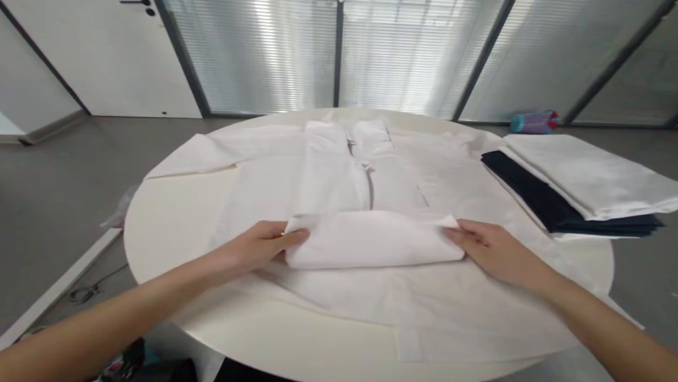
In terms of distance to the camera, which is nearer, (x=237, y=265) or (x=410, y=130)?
(x=237, y=265)

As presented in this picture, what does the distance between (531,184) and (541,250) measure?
134 mm

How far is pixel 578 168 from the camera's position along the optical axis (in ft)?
1.263

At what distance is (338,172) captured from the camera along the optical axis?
48.2cm

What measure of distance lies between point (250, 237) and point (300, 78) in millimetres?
5775

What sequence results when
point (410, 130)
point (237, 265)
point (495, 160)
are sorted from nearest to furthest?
point (237, 265) < point (495, 160) < point (410, 130)

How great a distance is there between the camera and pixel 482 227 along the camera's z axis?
315 millimetres

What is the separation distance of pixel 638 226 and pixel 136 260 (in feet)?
2.234

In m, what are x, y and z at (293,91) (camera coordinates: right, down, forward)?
(-0.899, -2.581, 5.140)

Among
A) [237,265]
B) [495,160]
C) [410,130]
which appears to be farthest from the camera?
[410,130]

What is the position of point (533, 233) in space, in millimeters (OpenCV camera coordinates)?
(292, 84, 398)

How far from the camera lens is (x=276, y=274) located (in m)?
0.331

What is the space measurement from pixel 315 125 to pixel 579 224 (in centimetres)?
52.9

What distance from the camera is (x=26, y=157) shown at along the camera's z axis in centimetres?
202.8

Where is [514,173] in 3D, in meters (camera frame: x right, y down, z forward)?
(0.303, -0.041, 0.451)

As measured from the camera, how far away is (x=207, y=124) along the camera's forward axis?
2.336 metres

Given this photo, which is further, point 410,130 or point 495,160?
point 410,130

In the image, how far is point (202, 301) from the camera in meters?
0.315

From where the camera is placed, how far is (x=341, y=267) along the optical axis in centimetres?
32.8

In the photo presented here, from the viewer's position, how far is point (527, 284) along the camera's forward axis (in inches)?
11.16

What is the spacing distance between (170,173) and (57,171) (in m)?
2.200

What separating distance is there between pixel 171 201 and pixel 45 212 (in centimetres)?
206.2
